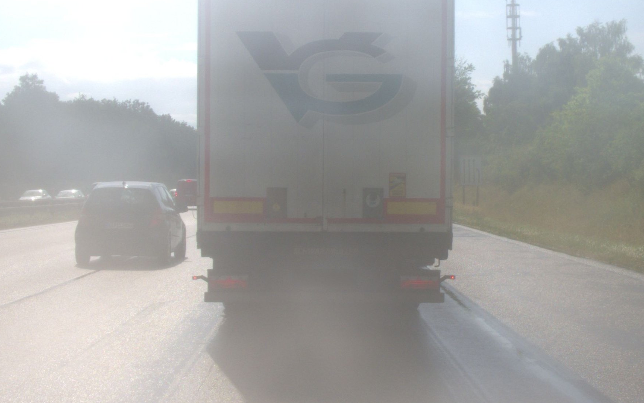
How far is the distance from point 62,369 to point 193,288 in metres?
2.00

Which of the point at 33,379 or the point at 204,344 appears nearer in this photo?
the point at 33,379

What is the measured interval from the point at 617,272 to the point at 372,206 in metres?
11.0

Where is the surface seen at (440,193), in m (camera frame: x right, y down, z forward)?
(1.18, -0.07, 12.40)

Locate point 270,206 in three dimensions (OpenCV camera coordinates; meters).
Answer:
(-0.50, 0.05, 12.19)

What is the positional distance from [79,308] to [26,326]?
7.00 feet

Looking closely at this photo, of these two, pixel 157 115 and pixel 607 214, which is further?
pixel 607 214

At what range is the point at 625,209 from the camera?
52385mm

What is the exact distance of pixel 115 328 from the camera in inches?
517

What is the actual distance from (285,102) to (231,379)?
3.30m

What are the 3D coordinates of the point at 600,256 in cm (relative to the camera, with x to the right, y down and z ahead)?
(603, 117, 2711)

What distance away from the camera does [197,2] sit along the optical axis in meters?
12.1

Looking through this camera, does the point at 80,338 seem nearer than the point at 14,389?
No

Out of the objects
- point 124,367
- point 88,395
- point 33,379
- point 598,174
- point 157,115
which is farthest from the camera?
point 598,174

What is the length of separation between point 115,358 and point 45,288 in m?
7.27

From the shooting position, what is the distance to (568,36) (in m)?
12.0

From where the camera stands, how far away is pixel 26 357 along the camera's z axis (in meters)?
11.1

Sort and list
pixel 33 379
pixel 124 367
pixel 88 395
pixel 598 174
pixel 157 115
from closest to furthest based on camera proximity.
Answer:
pixel 88 395 → pixel 33 379 → pixel 124 367 → pixel 157 115 → pixel 598 174

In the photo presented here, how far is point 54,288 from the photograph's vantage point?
18065 mm

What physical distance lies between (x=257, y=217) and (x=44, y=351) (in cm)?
240

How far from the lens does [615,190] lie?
59.4 meters

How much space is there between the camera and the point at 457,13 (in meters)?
12.1

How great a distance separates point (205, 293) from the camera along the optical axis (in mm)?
12217
